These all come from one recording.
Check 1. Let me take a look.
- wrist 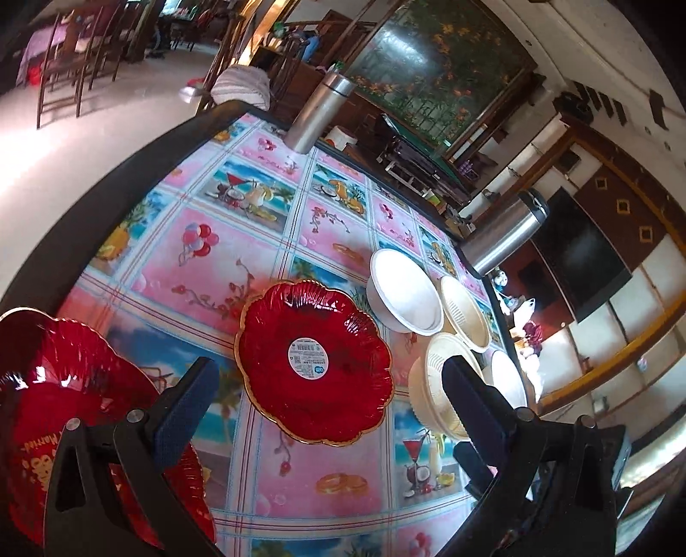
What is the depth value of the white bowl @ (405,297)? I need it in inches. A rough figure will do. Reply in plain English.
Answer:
Maybe 15 inches.
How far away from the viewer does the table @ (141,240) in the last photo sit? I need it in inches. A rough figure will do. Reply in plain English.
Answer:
The table @ (141,240) in the last photo sits about 8 inches away.
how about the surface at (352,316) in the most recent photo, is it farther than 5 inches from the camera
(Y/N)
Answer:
Y
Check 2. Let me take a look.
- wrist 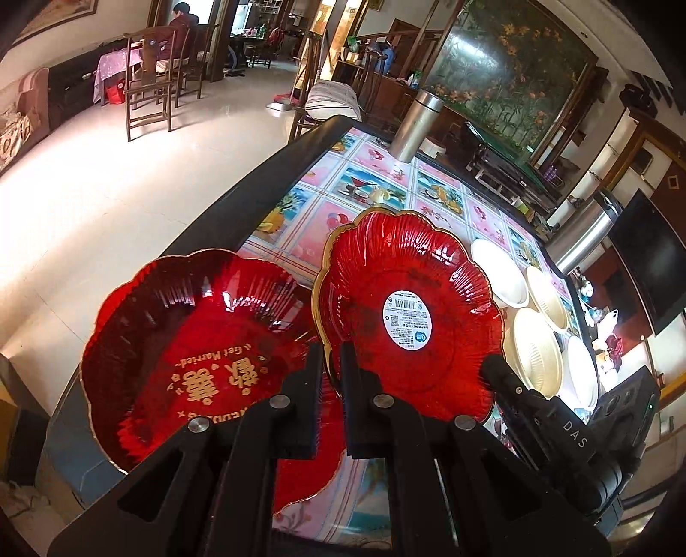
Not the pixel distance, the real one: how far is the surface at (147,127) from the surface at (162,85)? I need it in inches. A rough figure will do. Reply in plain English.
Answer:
It comes to 18 inches.
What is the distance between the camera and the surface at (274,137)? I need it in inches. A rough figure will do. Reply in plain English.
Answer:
I'd say 79 inches.
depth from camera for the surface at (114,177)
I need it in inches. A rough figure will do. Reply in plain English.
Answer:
The camera is 48 inches from the surface at (114,177).
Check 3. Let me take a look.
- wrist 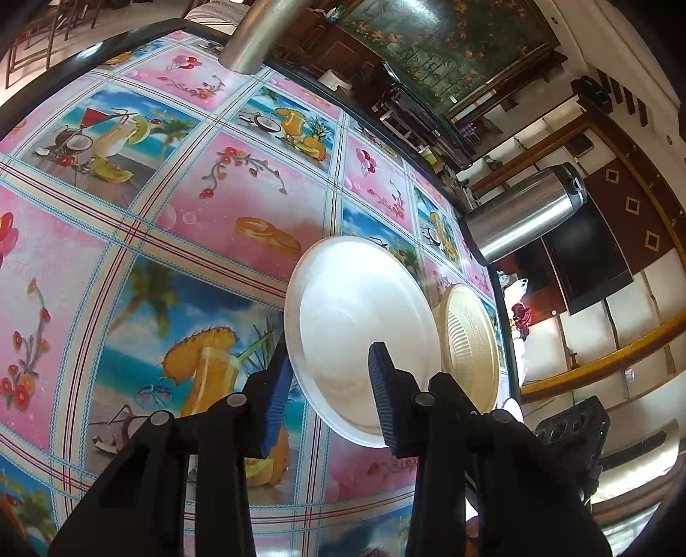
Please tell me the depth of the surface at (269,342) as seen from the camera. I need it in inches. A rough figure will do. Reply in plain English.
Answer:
Approximately 6 inches.
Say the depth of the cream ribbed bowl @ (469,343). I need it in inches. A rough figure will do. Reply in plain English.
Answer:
Close to 11 inches.
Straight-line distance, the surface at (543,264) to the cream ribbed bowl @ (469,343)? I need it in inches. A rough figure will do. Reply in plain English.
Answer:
Around 91 inches.
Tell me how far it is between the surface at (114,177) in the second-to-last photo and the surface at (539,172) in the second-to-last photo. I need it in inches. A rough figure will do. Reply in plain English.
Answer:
Roughly 178 inches in a straight line.
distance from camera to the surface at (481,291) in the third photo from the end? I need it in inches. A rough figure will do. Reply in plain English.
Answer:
Close to 26 inches.
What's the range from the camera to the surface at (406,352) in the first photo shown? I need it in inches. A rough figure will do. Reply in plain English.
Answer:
Approximately 13 inches.
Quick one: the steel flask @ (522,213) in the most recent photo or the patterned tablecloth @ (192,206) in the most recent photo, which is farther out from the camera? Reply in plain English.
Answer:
It's the steel flask.
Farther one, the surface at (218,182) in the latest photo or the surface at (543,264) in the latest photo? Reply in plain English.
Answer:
The surface at (543,264) in the latest photo, I'd say.
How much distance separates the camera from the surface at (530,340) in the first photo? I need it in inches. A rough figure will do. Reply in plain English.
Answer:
71 inches or so.
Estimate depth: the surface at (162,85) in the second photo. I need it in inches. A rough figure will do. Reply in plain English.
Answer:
Its depth is about 54 inches.
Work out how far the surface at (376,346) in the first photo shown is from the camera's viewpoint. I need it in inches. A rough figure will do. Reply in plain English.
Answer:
Depth: 11 inches.
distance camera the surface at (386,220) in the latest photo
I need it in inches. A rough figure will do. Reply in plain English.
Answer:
Approximately 12 inches.
